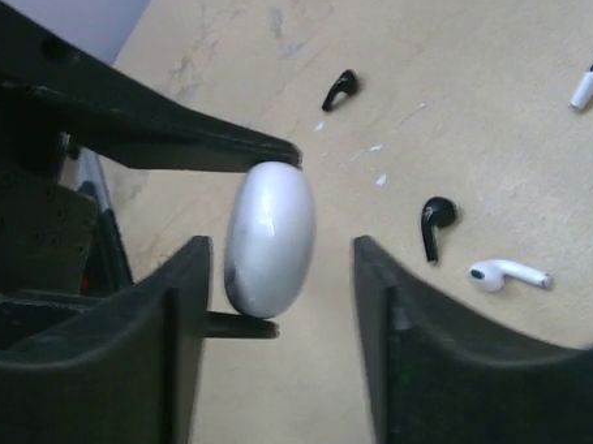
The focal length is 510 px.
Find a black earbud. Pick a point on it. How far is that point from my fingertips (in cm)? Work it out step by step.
Where the fingertips would meet: pixel (280, 244), depth ~ 15.0 cm
Black earbud: pixel (439, 210), depth ~ 25.2 cm
Forward = object depth - fingertip depth = 25.2 - 15.0 = 10.2 cm
Right of the fingertips ~ 7.7 cm
Down from the fingertips ~ -0.6 cm
Total distance = sqrt(forward**2 + right**2 + down**2) = sqrt(10.2**2 + 7.7**2 + (-0.6)**2) = 12.8 cm
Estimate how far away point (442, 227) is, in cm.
25.9
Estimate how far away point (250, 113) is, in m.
0.412
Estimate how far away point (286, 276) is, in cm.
14.3
